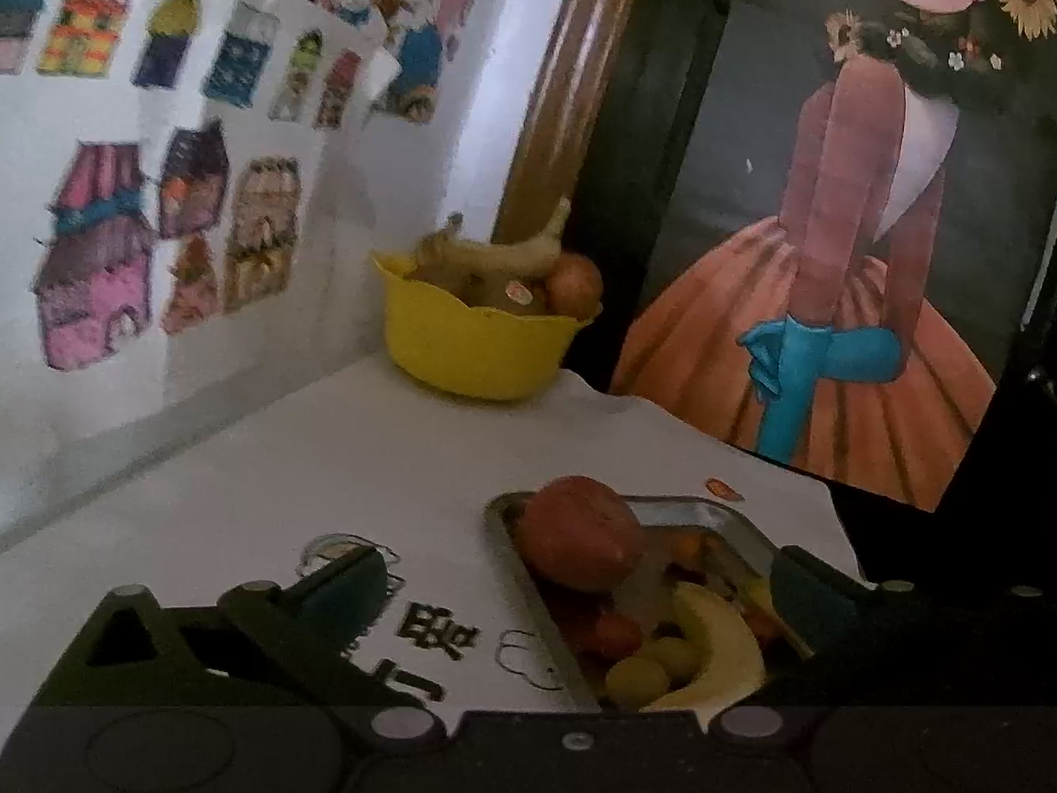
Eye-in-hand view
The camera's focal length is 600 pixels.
The banana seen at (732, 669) would linger in the frame longest under a pan in which direction, left or right? right
Treated as a south-up map, would the brownish round fruit seen at (578, 533) lie to the south of the banana? yes
To get the banana centred in the shot as soon as possible, should the camera turn right or left? right
After a horizontal flip of this frame, like a selfie preview, where would the tray seen at (750, 550) appear: right or left? left
